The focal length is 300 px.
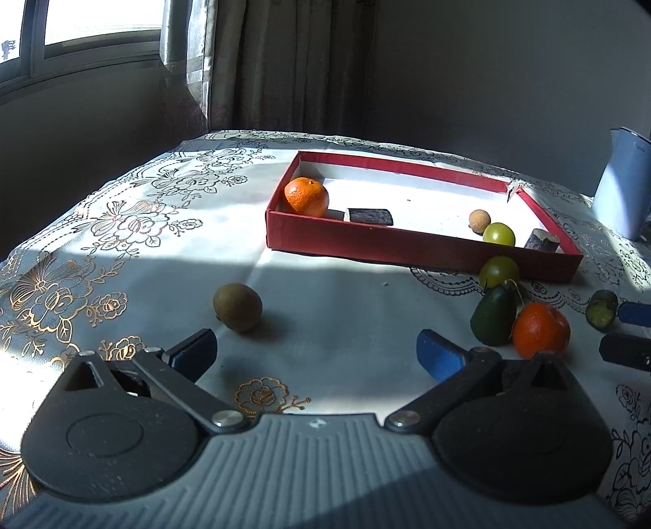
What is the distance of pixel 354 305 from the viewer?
0.198 metres

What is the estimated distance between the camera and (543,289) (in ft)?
0.737

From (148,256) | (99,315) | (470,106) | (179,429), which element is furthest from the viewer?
(470,106)

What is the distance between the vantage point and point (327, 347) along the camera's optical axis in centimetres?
16.7

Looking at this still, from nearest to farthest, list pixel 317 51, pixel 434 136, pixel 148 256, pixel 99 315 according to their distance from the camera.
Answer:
pixel 99 315 < pixel 148 256 < pixel 317 51 < pixel 434 136

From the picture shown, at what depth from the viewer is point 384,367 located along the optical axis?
0.157 metres

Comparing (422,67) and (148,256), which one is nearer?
(148,256)

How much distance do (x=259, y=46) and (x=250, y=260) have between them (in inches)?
25.60

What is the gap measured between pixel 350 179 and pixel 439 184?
0.399 feet

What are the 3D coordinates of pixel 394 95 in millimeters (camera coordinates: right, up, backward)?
(342, 717, -1167)

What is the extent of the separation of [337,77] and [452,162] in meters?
0.751

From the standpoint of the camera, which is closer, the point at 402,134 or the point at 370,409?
the point at 370,409

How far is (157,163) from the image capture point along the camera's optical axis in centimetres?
43.4

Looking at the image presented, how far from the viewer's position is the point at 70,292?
174 millimetres

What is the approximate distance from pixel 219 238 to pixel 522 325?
0.243 meters

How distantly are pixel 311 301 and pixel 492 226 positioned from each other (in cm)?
18.9

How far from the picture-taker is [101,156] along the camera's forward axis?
58.3 centimetres

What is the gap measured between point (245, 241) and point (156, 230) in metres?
0.092

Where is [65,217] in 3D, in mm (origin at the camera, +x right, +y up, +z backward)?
(-311, 50, -275)

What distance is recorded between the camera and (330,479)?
4.3 cm

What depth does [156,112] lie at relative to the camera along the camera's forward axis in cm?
65.7

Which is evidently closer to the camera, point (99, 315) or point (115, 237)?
point (99, 315)

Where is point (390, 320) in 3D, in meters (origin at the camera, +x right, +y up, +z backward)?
(0.048, -0.040, -0.189)
